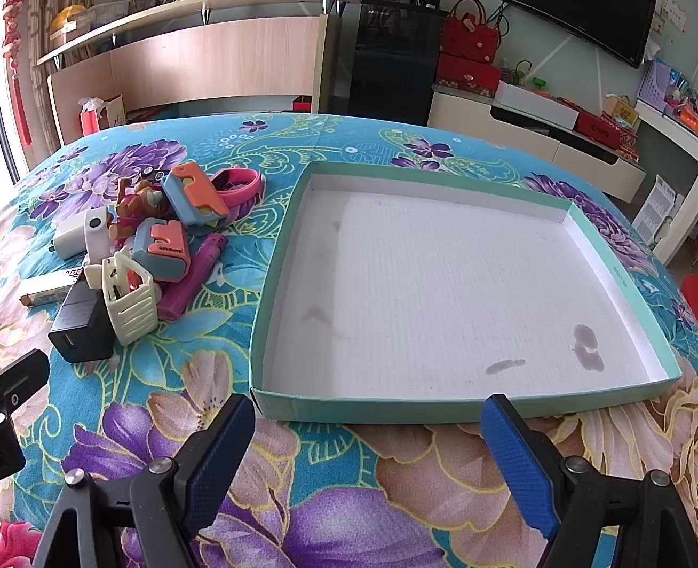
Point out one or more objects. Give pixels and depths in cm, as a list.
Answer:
- shallow teal-walled tray (618, 274): 22.4 cm
- purple lighter (191, 280): 20.7 cm

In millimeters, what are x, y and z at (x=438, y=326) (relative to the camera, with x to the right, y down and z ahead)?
(56, 26, 199)

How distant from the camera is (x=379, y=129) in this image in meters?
0.44

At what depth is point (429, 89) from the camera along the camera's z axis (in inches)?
44.26

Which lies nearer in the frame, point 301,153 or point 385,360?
point 385,360

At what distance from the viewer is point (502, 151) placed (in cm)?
43.8

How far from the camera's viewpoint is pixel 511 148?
0.46 m

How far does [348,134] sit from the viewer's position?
1.353 feet

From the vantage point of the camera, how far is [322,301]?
20.8cm

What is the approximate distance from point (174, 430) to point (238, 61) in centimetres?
158.2

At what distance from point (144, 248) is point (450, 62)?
1.51 m

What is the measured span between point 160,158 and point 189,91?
4.415 ft

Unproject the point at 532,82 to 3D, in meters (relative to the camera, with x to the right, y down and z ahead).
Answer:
(0.943, -1.097, 1.295)

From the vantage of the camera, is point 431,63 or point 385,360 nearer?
point 385,360

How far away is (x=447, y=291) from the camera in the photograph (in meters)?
0.22

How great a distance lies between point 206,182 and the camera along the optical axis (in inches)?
10.17

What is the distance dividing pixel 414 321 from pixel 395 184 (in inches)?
6.19

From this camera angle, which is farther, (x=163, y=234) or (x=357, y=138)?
(x=357, y=138)
